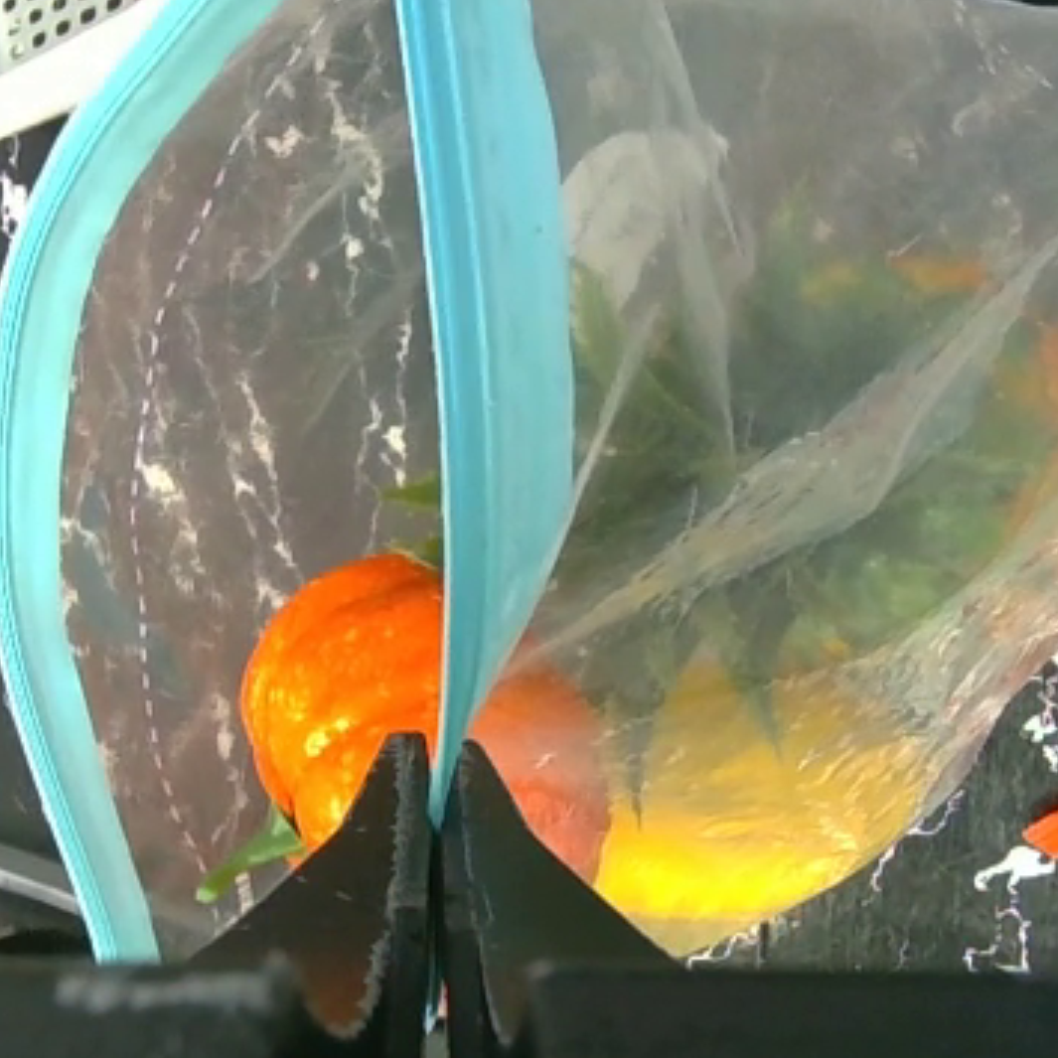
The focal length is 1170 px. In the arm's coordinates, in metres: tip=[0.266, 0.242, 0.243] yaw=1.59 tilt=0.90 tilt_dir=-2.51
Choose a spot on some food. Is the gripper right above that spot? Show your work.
Food: at (341, 675)
Going straight down, the gripper lands at: (820, 604)
Offset right in the image ≈ -0.041 m
Offset up in the image ≈ 0.001 m
Image right, in the arm's axes = (cos(yaw), sin(yaw)) = (cos(1.59), sin(1.59)) = (-0.019, 1.000)
Image up, in the arm's axes = (-sin(yaw), cos(yaw)) = (-1.000, -0.019)
Move = offset right × image right + offset up × image up = -0.041 × (-0.019, 1.000) + 0.001 × (-1.000, -0.019) = (0.000, -0.041) m
New position = tip + move = (0.266, 0.242) + (0.000, -0.041) = (0.266, 0.201) m
Distance to move = √(0.000² + (-0.041)²) = 0.041 m
Lined up (within 0.02 m)? 0.041 ≥ 0.02, so no
